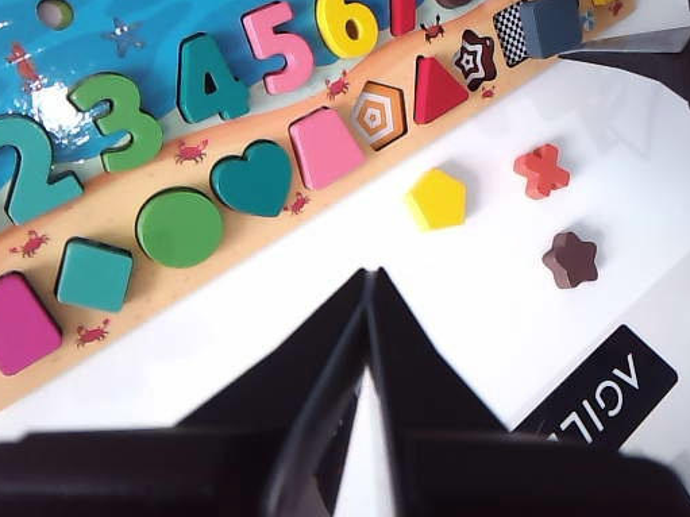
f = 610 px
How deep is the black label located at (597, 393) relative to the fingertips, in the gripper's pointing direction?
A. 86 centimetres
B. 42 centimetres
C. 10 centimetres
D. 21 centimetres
D

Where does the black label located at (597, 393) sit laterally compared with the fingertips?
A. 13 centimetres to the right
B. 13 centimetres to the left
A

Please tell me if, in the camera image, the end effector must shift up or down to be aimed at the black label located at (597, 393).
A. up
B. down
B

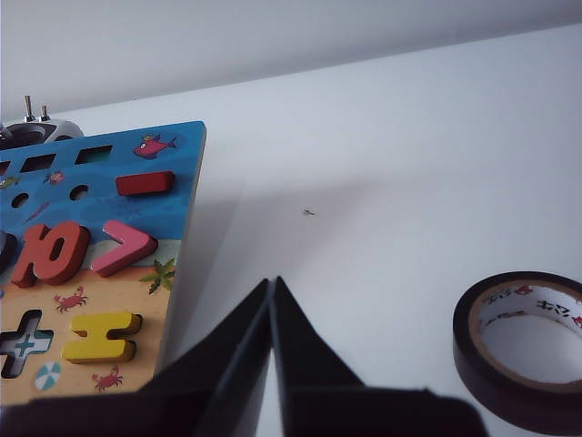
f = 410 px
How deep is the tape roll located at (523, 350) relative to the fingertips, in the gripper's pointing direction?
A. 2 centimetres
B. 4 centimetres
A

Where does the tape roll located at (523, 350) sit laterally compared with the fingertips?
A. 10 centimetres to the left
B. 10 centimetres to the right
B

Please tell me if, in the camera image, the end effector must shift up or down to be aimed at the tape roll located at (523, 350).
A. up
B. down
B

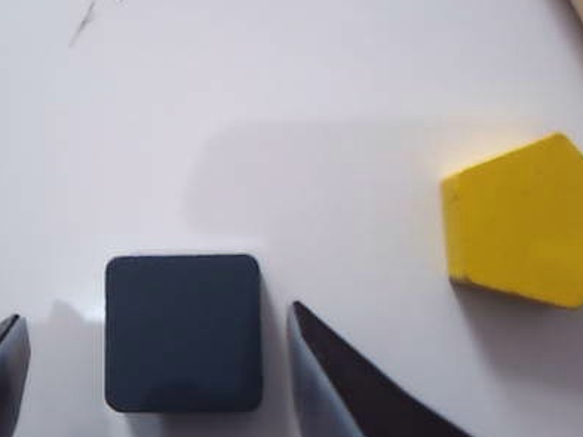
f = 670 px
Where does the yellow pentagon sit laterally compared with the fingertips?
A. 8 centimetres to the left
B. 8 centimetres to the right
B

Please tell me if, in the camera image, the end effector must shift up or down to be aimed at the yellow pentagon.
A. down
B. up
B

